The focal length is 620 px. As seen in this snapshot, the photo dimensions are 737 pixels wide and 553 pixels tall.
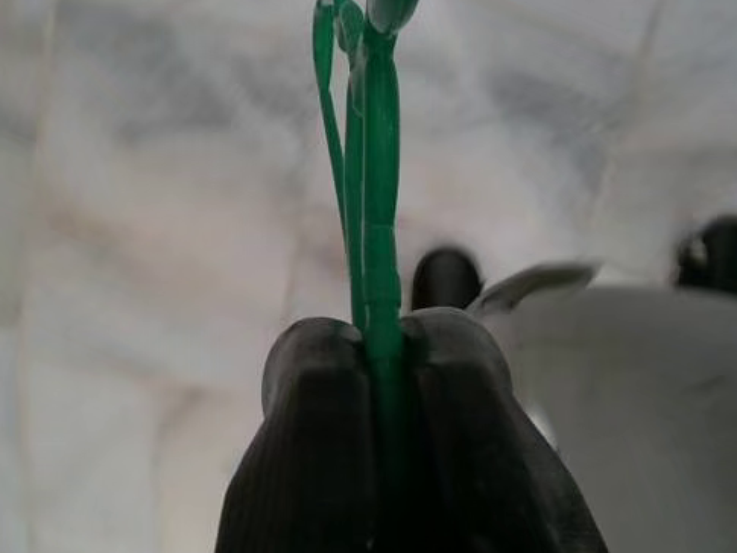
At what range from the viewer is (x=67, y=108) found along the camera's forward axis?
1.878ft

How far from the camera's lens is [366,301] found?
8.8 cm

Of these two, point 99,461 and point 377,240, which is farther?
point 99,461

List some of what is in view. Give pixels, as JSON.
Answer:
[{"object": "thin green hanger", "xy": [366, 167]}]

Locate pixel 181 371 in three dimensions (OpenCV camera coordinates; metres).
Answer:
(-0.190, 0.097, 0.609)

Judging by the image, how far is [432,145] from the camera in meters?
0.58

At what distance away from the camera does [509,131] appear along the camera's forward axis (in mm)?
581

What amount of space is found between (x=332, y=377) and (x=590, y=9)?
0.59 metres

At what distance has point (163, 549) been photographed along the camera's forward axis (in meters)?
0.64

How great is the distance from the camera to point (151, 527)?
63.8 centimetres

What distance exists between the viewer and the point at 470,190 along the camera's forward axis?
0.59 meters

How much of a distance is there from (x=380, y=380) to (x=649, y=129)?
1.926 ft

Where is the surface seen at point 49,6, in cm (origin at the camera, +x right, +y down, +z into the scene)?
(-29.6, -25.0, 55.9)

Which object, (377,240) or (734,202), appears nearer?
(377,240)

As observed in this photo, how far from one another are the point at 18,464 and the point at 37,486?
32 mm

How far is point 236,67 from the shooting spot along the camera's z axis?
568 millimetres

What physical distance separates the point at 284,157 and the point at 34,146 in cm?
24.5

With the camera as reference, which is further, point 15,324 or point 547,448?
point 15,324
